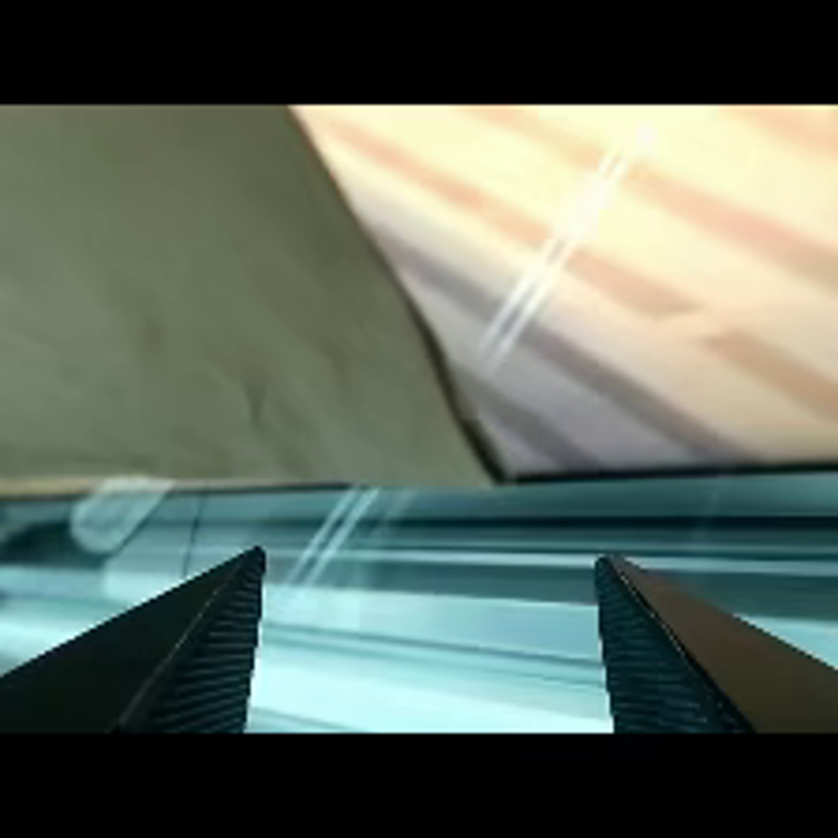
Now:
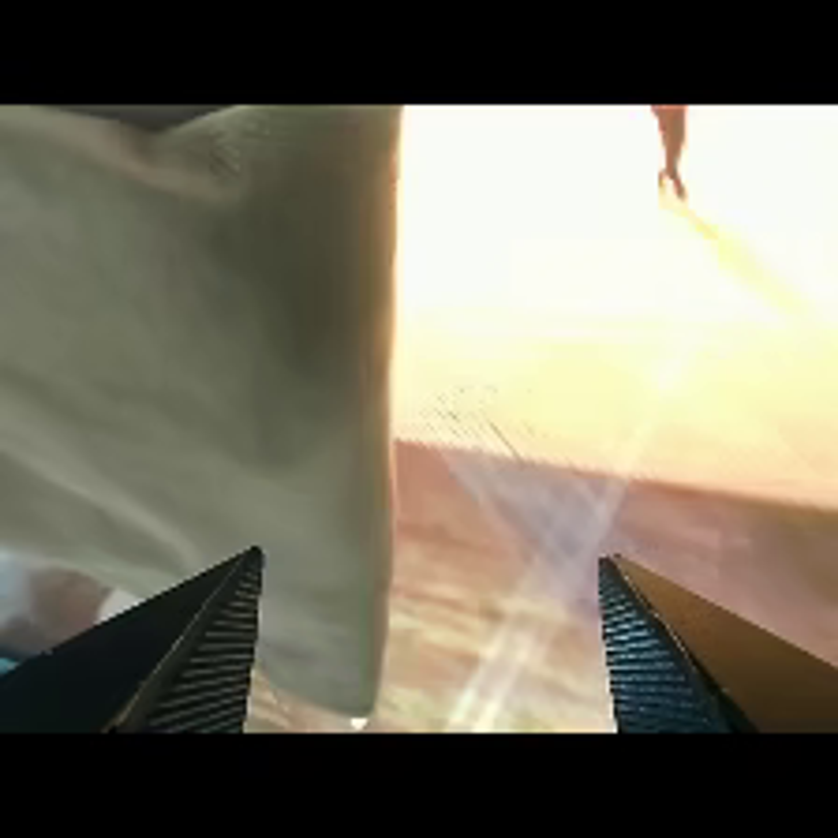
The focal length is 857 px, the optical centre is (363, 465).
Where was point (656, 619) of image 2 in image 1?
on the gripper
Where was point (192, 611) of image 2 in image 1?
on the gripper
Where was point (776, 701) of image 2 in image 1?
on the gripper
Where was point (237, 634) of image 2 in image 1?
on the gripper
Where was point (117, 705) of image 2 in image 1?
on the gripper
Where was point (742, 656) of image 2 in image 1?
on the gripper
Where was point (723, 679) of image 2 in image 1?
on the gripper
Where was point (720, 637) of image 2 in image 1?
on the gripper
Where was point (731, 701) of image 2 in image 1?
on the gripper
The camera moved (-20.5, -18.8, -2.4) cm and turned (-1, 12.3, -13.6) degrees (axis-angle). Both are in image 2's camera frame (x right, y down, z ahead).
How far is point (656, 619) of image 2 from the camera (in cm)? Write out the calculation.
Same point in image 1: it moves with the camera, so can't triangulate
Estimated depth ~ 14.6 cm
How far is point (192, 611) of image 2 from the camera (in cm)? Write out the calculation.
Same point in image 1: it moves with the camera, so can't triangulate
Estimated depth ~ 14.4 cm
